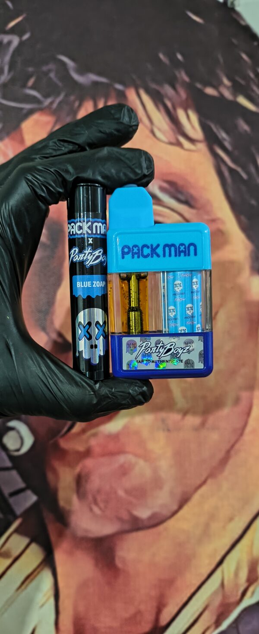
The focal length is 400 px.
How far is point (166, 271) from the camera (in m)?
0.161
